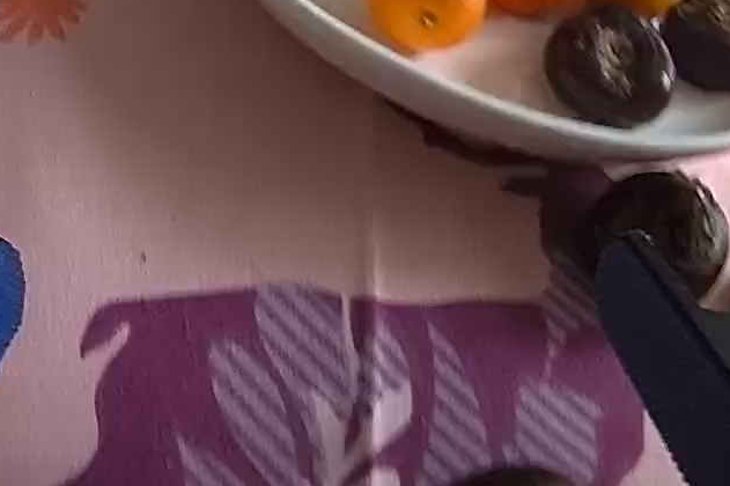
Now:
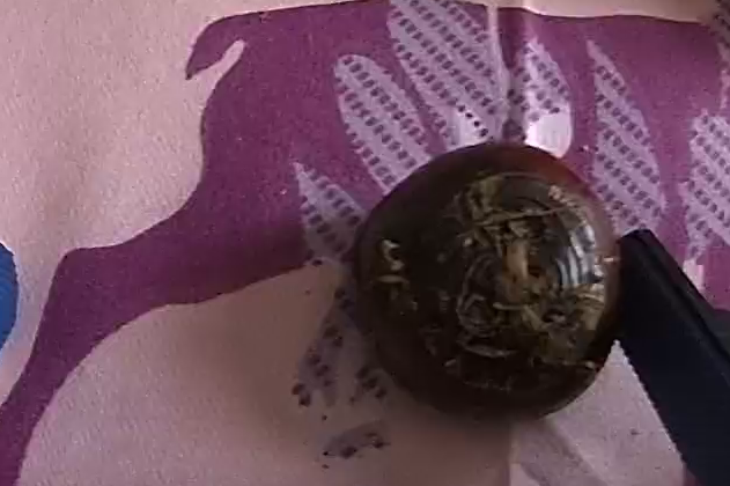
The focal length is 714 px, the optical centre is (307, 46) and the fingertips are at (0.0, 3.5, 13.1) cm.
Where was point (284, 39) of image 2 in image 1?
[165, 325]
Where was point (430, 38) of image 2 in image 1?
[292, 327]
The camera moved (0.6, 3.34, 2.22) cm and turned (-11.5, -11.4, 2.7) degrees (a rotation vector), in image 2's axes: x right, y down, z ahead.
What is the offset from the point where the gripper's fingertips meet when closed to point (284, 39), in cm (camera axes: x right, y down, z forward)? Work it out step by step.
In image 1: (165, 325)
Lens distortion: too large to triangulate
Estimated depth: about 14.1 cm
Right of the camera = (x - centre x) * depth / focal length = (284 - 307) * 14.1 / 714 = -0.5 cm
Down from the camera = (y - centre y) * depth / focal length = (39 - 46) * 14.1 / 714 = -0.1 cm
From the fingertips = (right, down, depth) - fingertips = (-0.5, -0.1, 14.1) - (0.0, 3.5, 13.1) = (-0.5, -3.6, 1.0) cm
Between the fingers? no
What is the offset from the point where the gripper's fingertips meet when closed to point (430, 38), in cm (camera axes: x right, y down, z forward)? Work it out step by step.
In image 1: (292, 327)
Lens distortion: too large to triangulate
Estimated depth: about 14.1 cm
Right of the camera = (x - centre x) * depth / focal length = (430 - 307) * 14.1 / 714 = 2.4 cm
Down from the camera = (y - centre y) * depth / focal length = (38 - 46) * 14.1 / 714 = -0.2 cm
From the fingertips = (right, down, depth) - fingertips = (2.4, -0.2, 14.1) - (0.0, 3.5, 13.1) = (2.4, -3.7, 1.0) cm
Between the fingers? no
